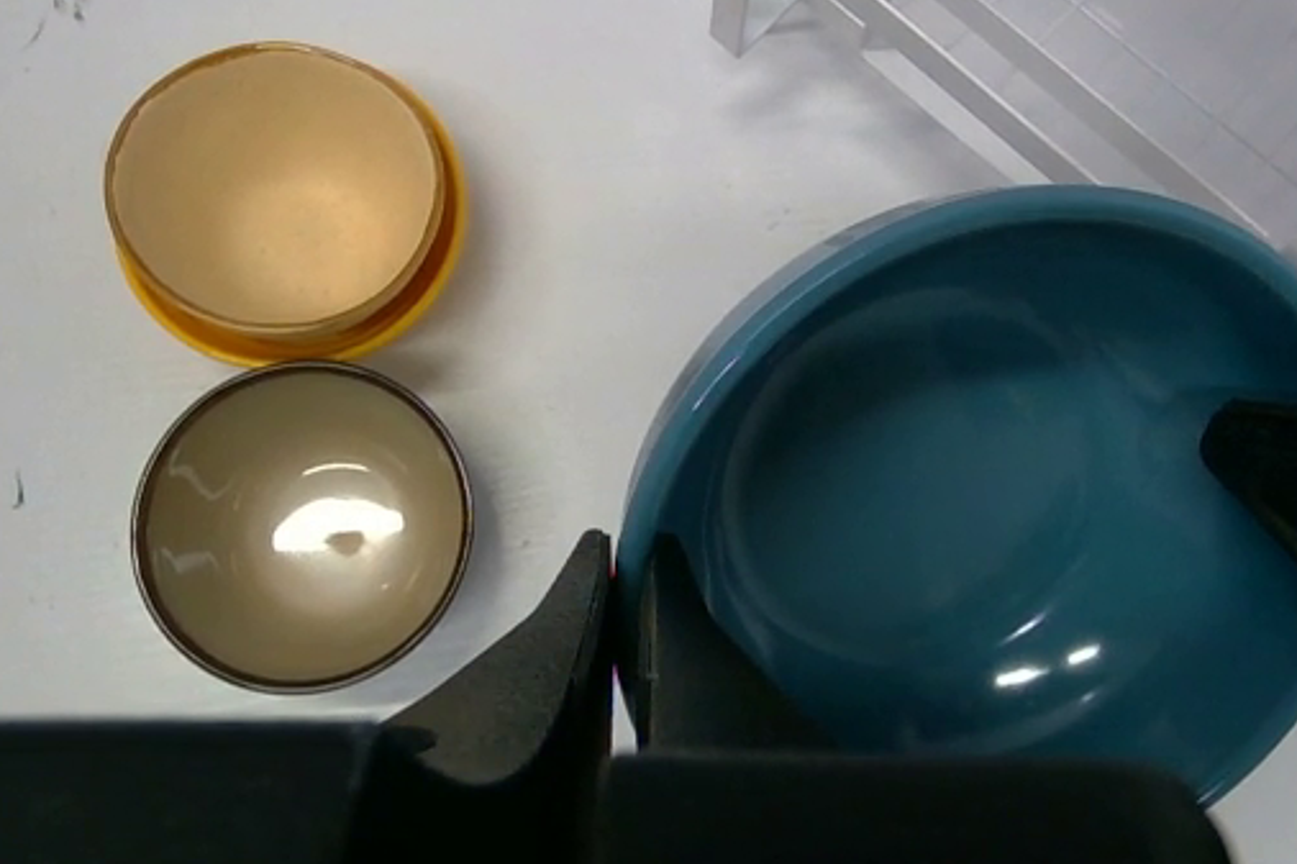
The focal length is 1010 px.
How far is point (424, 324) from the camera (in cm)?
41.4
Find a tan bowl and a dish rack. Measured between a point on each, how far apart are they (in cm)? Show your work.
Tan bowl: pixel (301, 511), depth ≈ 38.7 cm
Dish rack: pixel (1229, 11), depth ≈ 44.2 cm
Gap across the image ≈ 44.8 cm
Depth gap = 44.2 - 38.7 = 5.5 cm
Distance = √(gap across the image² + depth gap²) = √(44.8² + 5.5²) = 45.1 cm
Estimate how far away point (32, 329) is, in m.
0.398
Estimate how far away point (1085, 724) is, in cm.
18.1
